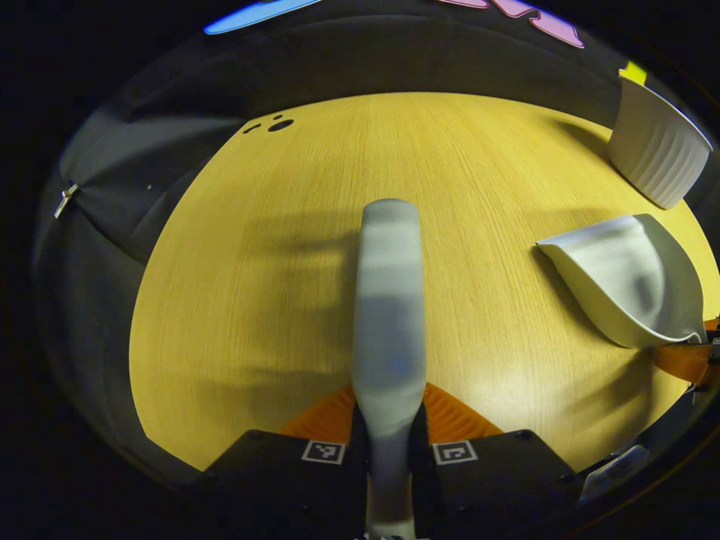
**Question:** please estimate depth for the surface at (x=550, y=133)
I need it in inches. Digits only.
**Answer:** 9.8

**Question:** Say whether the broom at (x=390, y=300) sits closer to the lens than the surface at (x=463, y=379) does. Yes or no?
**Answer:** Yes

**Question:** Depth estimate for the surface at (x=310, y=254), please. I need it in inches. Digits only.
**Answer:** 8.1

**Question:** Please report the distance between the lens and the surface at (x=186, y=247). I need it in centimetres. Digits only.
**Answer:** 25.4

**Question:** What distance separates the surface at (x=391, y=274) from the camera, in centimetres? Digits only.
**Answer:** 12.1

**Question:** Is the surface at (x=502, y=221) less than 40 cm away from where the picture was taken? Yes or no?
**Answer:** Yes

